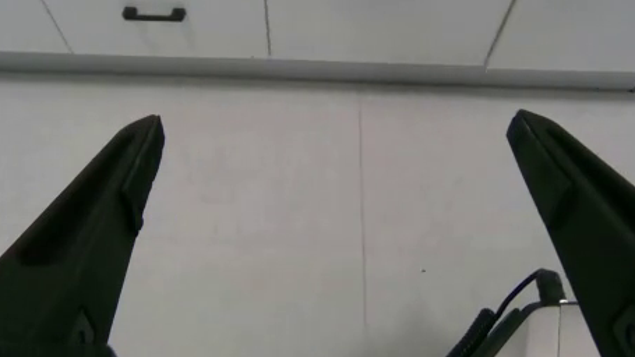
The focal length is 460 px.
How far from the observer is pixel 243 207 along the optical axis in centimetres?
74.2

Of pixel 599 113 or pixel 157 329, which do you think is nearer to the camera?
pixel 157 329

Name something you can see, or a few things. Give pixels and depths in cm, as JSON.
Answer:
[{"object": "bottom drawer", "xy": [154, 14], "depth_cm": 69.0}]

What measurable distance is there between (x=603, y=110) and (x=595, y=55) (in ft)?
0.682

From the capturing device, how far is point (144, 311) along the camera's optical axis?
2.091 ft

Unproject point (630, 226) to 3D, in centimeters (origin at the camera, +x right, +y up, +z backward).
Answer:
(6.1, -0.9, -9.0)

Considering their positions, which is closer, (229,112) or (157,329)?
(157,329)

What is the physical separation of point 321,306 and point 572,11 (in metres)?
0.588

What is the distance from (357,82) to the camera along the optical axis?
90.0 centimetres

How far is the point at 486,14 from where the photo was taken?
68.9 cm

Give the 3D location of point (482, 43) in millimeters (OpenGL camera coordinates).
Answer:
(269, 222, -735)

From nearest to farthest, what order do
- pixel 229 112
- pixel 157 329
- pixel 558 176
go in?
pixel 558 176 → pixel 157 329 → pixel 229 112

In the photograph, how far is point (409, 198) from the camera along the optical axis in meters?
0.768

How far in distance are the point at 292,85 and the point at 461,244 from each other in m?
0.435

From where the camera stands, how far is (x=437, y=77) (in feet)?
2.921

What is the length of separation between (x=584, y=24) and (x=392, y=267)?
488mm

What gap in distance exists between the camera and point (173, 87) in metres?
0.881

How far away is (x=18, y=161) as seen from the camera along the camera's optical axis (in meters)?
0.770
